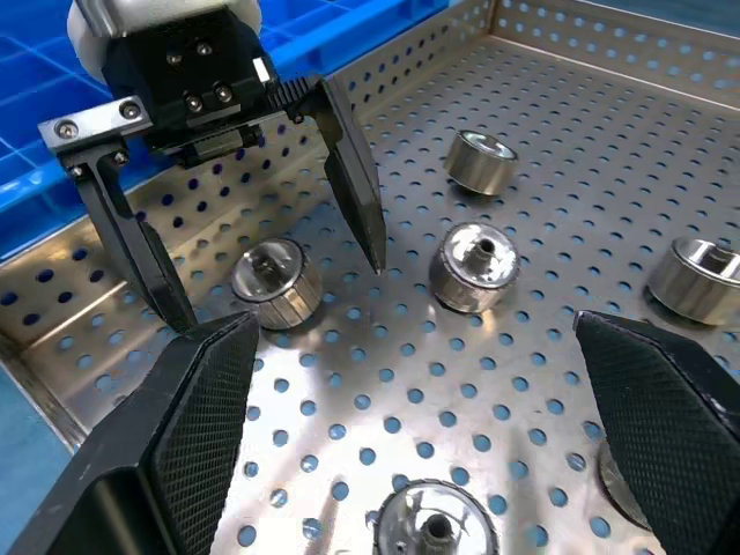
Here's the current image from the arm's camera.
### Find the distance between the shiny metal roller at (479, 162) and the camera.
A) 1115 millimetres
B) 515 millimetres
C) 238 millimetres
C

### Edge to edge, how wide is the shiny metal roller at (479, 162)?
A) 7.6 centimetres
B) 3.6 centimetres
B

